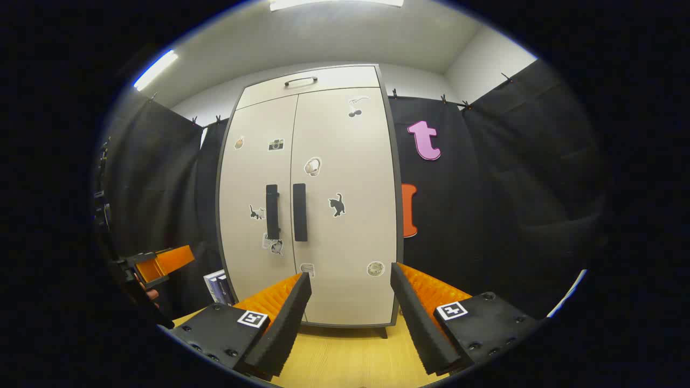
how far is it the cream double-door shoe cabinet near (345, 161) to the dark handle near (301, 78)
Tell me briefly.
About 0.392 m.
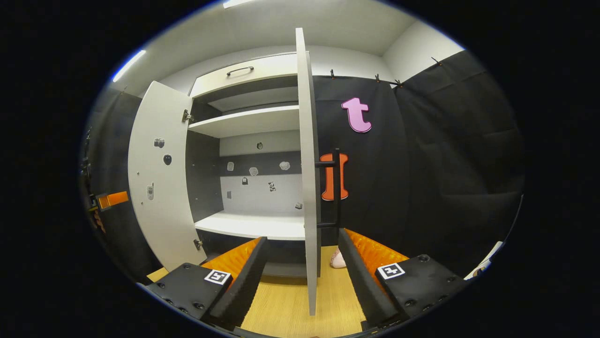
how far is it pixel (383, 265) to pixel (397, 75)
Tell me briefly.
About 1.663 m.
